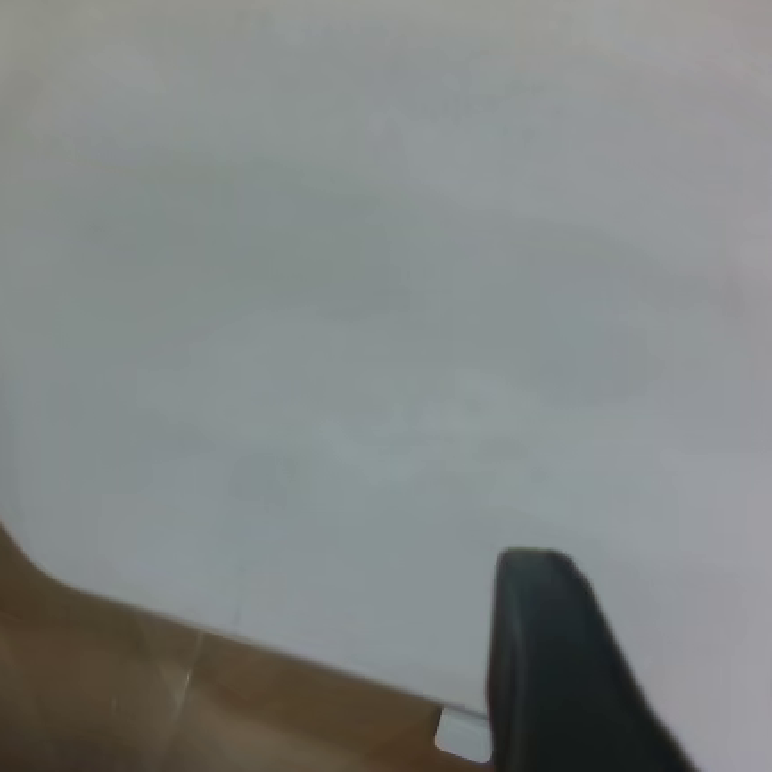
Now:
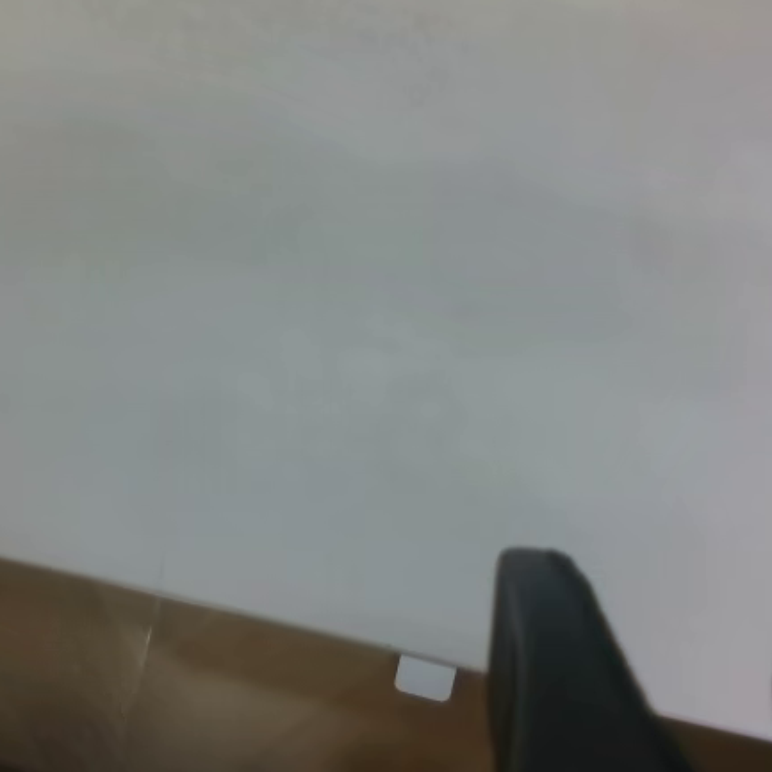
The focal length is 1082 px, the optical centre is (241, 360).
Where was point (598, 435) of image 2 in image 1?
[678, 507]
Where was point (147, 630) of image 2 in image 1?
[187, 668]
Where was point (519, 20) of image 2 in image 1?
[612, 93]
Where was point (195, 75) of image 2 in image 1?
[291, 132]
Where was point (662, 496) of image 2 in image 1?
[741, 572]
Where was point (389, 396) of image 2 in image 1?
[469, 455]
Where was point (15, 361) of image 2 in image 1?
[104, 399]
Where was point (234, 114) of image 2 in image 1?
[327, 172]
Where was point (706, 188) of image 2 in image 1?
out of view
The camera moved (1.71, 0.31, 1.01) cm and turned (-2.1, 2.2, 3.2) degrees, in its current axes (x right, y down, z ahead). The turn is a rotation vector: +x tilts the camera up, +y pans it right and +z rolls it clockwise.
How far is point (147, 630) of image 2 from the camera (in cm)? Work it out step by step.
In image 1: (187, 668)
Lens distortion: small
Corrected for the turn = (187, 668) rotated by (2.1, -2.2, -3.2) degrees = (162, 630)
Disparity in x = 162 − 147 = 15 px
Pixels from centre = 162 − 241 = -79 px
Depth = (focal length × move right − pixels from centre × move ahead) / disparity = (1082 × 1.71 − (-79) × 1.01) / 15 = (1850.22 − (-79.79)) / 15 = 1930.01 / 15 = 128.7 cm
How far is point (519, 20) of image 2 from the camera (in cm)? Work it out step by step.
In image 1: (612, 93)
Lens distortion: small
Corrected for the turn = (612, 93) rotated by (2.1, -2.2, -3.2) degrees = (553, 35)
Disparity in x = 553 − 519 = 34 px
Pixels from centre = 553 − 241 = 312 px
Depth = (focal length × move right − pixels from centre × move ahead) / disparity = (1082 × 1.71 − 312 × 1.01) / 34 = (1850.22 − 315.12) / 34 = 1535.1 / 34 = 45.1 cm
